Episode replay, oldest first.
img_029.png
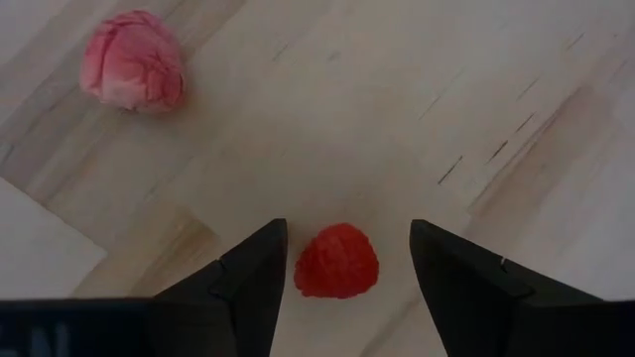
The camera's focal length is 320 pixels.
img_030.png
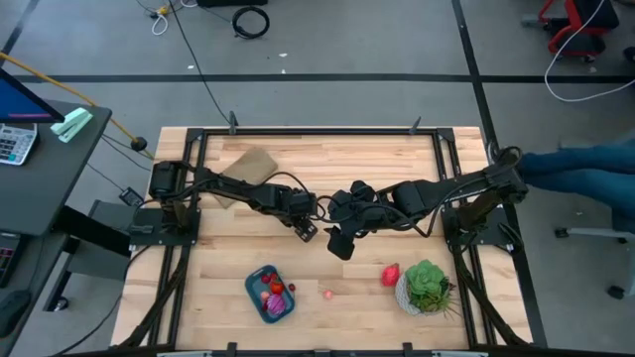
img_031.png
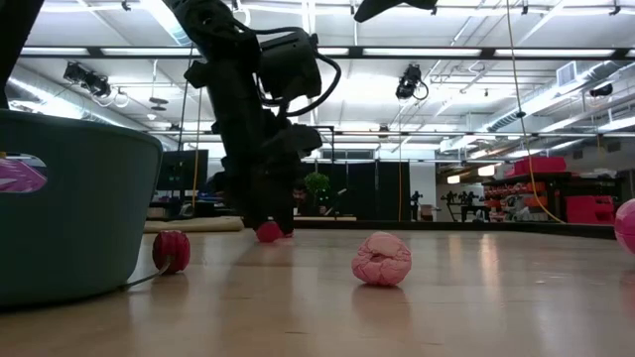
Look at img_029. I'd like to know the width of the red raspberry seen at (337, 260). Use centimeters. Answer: 2.8 cm.
